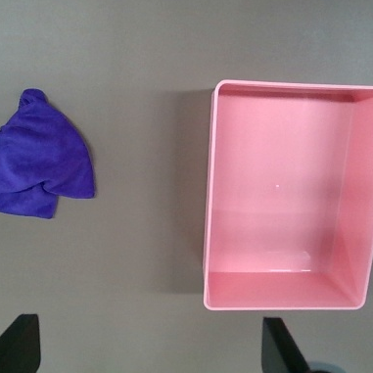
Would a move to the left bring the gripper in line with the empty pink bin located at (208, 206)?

No.

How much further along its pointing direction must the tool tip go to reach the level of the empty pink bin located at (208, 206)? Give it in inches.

About 13.8 in.

